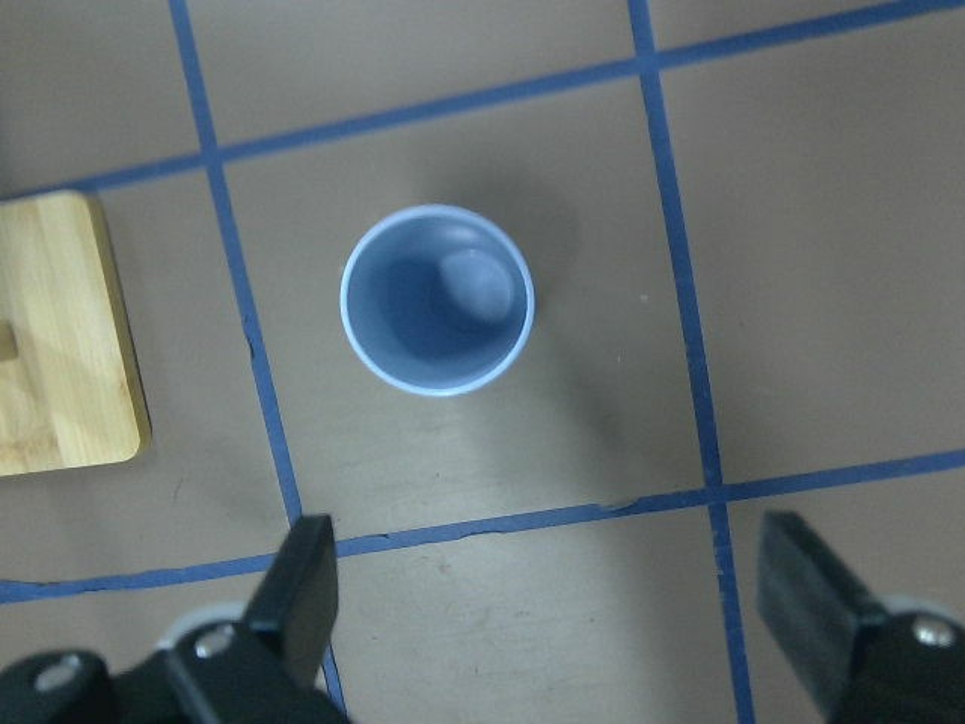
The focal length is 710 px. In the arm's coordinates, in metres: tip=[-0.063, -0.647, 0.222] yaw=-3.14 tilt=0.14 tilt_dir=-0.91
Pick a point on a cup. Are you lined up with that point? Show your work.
Cup: at (438, 282)
Where the gripper would land: (561, 388)
Offset right in the picture ~ -0.067 m
Offset up in the picture ~ 0.059 m
Picture right, in the arm's axes = (cos(yaw), sin(yaw)) = (cos(-3.14), sin(-3.14)) = (-1.000, -0.002)
Picture up, in the arm's axes = (-sin(yaw), cos(yaw)) = (0.002, -1.000)
Move = offset right * picture right + offset up * picture up = -0.067 * (-1.000, -0.002) + 0.059 * (0.002, -1.000) = (0.067, -0.059) m
Goal = tip + move = (-0.063, -0.647) + (0.067, -0.059) = (0.004, -0.706) m
Distance to move = sqrt(0.067**2 + (-0.059)**2) = 0.089 m
Lined up (within 0.02 m)? 0.089 >= 0.02, so no
